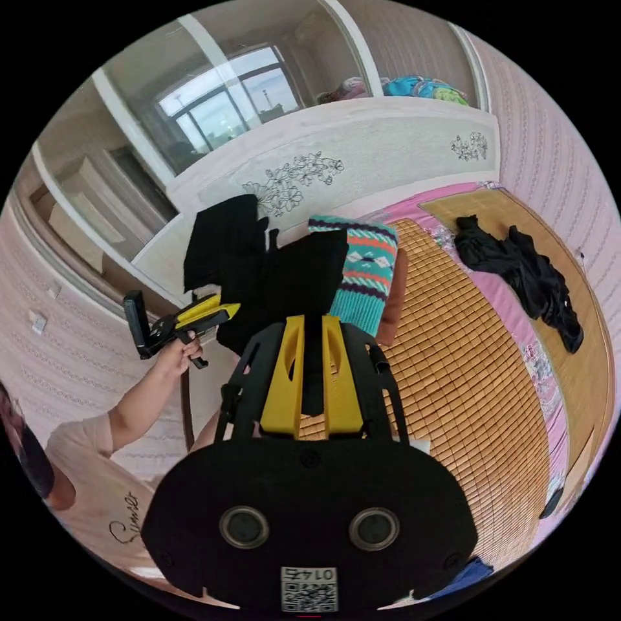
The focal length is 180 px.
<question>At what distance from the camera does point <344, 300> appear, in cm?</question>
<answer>47cm</answer>
